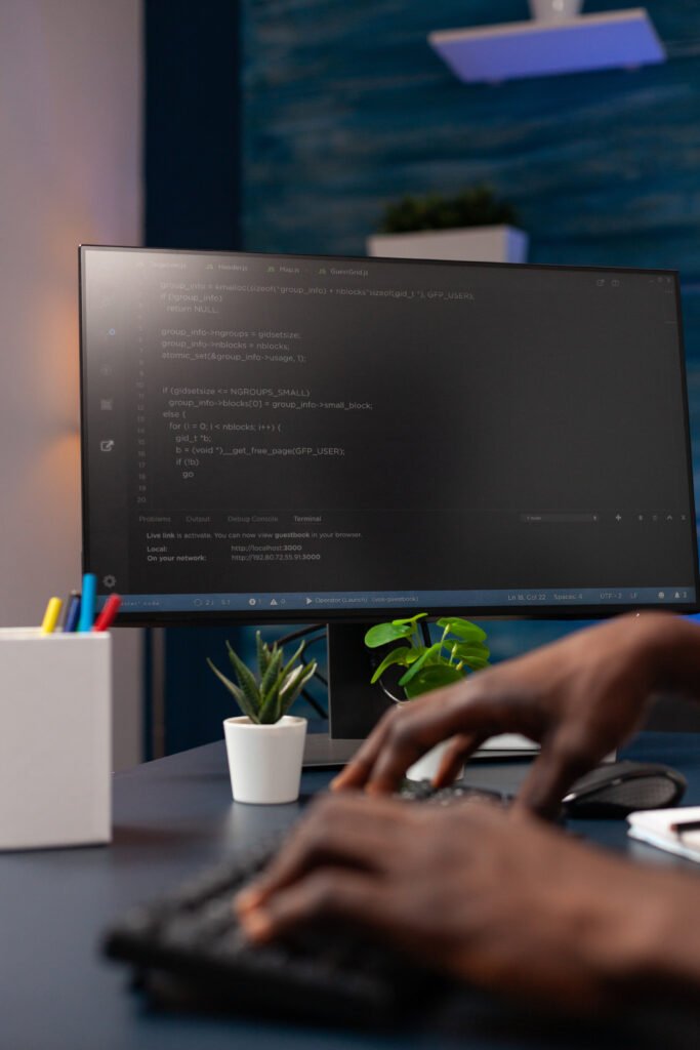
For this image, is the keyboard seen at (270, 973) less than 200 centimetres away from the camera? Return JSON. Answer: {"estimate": true}
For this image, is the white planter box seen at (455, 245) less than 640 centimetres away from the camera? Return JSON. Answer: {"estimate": true}
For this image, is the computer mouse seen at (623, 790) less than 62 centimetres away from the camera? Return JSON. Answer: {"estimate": false}
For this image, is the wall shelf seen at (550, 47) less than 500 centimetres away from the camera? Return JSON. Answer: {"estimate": true}
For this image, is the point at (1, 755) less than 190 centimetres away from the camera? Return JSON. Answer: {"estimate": true}
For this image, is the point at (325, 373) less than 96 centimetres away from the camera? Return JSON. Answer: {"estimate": false}
